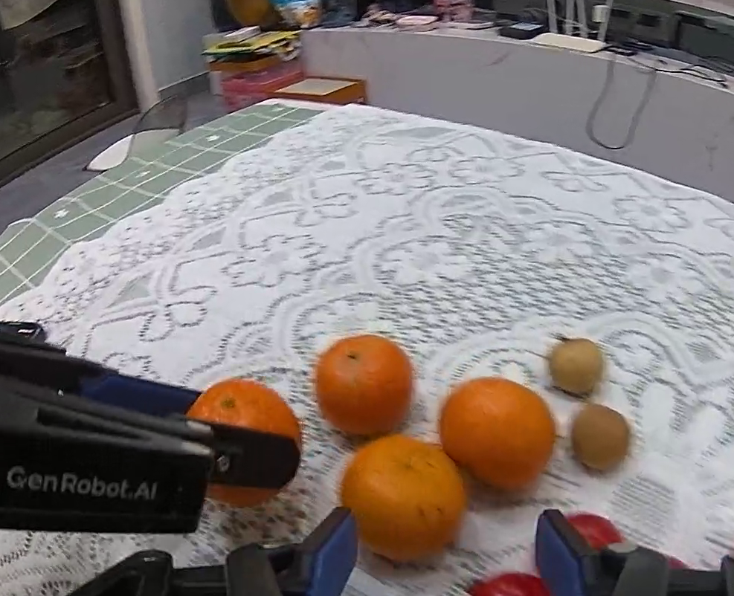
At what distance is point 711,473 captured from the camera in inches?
7.73

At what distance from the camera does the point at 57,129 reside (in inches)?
90.26

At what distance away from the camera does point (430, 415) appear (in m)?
0.243

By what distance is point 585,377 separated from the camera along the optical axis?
0.761 feet

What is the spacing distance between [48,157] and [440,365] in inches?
103.07

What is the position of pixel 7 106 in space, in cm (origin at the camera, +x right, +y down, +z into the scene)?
(-176.0, -99.3, 218.6)

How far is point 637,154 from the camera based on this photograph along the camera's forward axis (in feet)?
4.470

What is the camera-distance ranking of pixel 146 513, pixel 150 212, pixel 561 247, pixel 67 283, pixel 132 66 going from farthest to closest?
pixel 132 66, pixel 150 212, pixel 67 283, pixel 561 247, pixel 146 513

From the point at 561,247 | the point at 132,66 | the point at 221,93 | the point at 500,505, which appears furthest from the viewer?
the point at 132,66

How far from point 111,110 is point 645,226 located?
2.687m

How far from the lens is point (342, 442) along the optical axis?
23.6 centimetres

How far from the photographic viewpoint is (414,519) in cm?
16.5

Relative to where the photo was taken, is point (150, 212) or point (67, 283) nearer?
point (67, 283)

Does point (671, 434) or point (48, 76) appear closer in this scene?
point (671, 434)

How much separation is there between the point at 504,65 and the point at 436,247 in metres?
1.357

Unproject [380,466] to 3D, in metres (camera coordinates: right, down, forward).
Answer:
(0.004, 0.054, 0.174)

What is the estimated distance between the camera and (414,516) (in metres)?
0.166

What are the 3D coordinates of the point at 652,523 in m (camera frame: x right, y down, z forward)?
(0.110, 0.085, 0.182)

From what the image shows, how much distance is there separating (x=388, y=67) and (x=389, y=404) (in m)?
1.763

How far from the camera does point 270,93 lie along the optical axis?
1943mm

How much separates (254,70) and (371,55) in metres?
0.461

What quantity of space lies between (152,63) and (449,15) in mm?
1446
